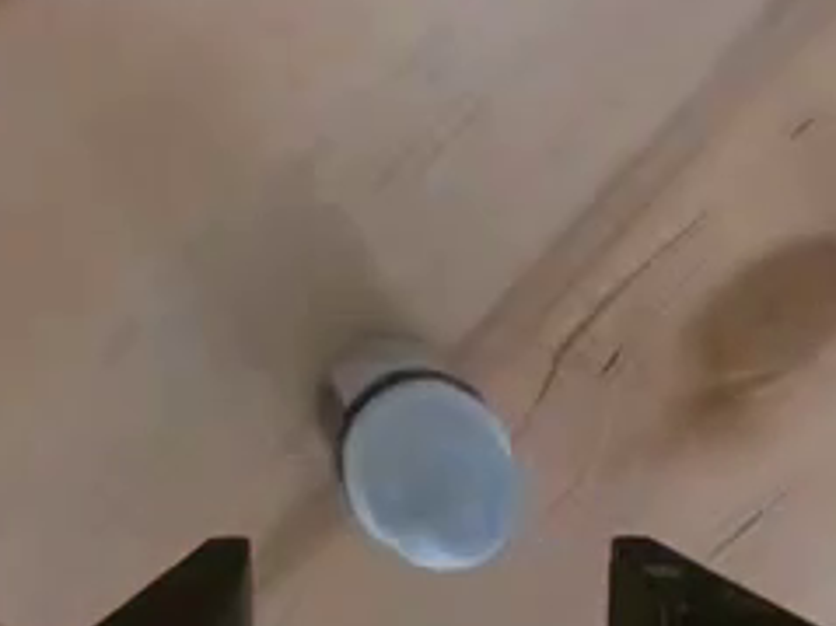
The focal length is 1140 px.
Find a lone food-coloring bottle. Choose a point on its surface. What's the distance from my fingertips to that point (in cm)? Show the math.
Where the fingertips would meet: pixel (444, 584), depth ≈ 10.9 cm
Lone food-coloring bottle: pixel (421, 466), depth ≈ 11.7 cm
Forward = object depth − fingertip depth = 11.7 − 10.9 = 0.8 cm
Right of the fingertips ≈ -0.2 cm
Down from the fingertips ≈ -1.1 cm
Total distance = √(forward² + right² + down²) = √(0.8² + (-0.2)² + (-1.1)²) = 1.4 cm
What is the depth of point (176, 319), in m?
0.15
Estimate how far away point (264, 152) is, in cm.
14.4
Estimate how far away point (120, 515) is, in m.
0.15
